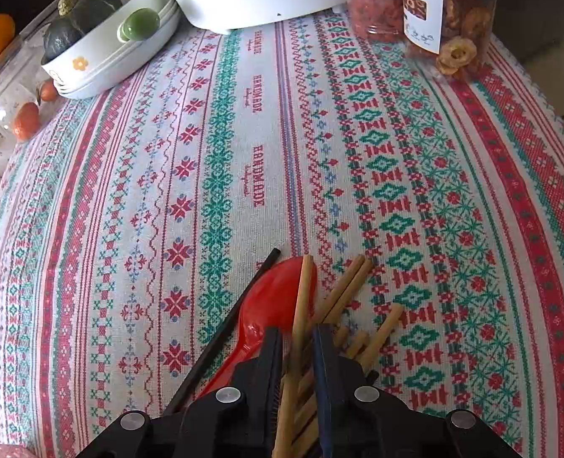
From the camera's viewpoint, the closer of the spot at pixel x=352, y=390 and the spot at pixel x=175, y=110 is the spot at pixel x=352, y=390.
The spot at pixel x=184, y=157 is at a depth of 20 cm.
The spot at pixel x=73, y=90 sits 26 cm from the camera.
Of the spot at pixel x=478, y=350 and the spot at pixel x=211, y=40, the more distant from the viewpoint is the spot at pixel x=211, y=40.
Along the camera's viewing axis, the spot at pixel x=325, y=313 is 13 cm out.
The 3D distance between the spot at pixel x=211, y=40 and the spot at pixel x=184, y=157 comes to 15 cm.
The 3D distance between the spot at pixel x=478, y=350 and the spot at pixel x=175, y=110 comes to 25 cm.
